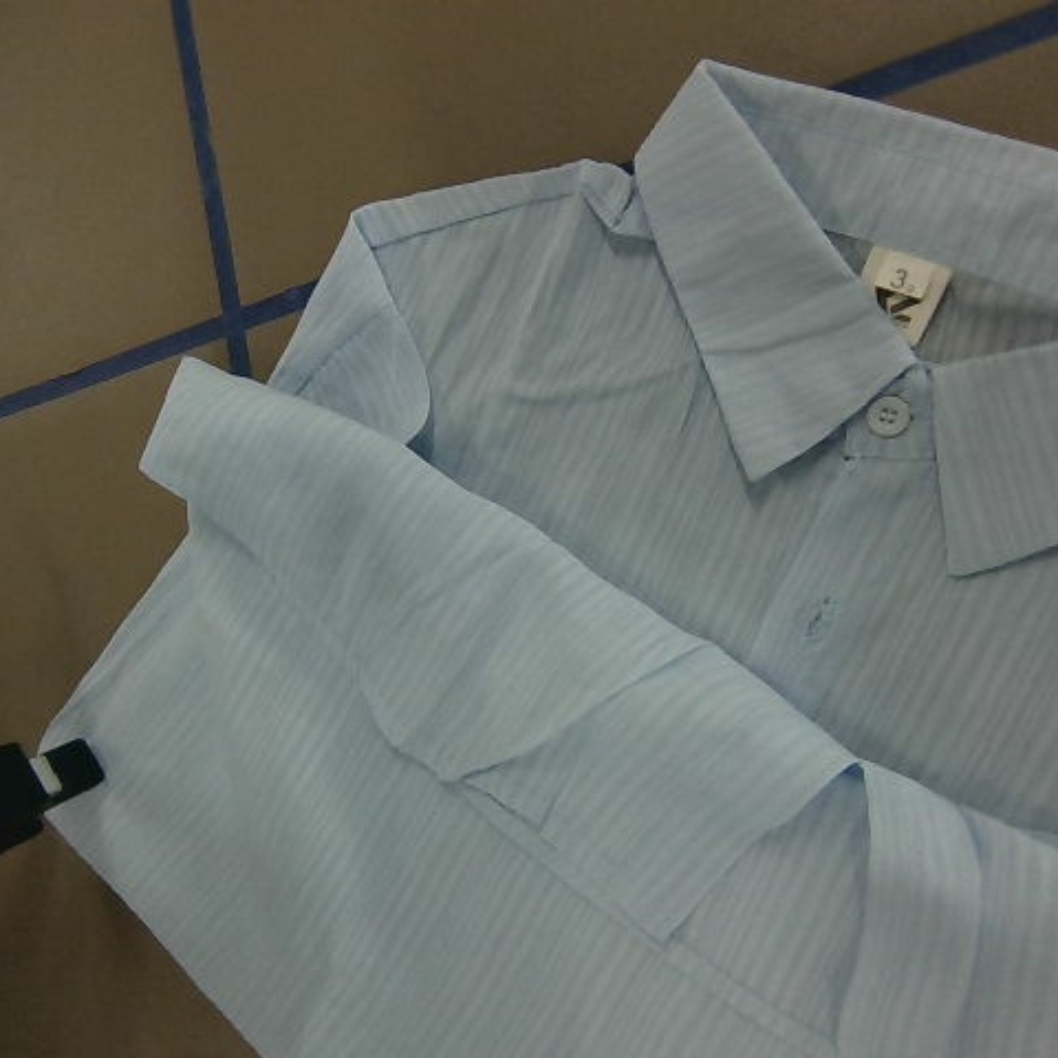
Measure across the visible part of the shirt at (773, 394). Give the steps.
Physical size ≈ 17.8 cm
Edge pixels: (707, 638), (853, 99)
Size in the image = sqrt((853 - 707)^2 + (638 - 99)^2) = 558 px
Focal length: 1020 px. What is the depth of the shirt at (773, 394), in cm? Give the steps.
Depth = focal length * physical size / size in the image = 1020 * 17.8 / 558 = 32.5 cm
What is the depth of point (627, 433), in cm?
35.1
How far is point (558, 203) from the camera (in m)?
0.363
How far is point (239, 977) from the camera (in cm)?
40.2
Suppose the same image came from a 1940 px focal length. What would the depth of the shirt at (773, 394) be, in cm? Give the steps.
Depth = focal length * physical size / size in the image = 1940 * 17.8 / 558 = 61.9 cm
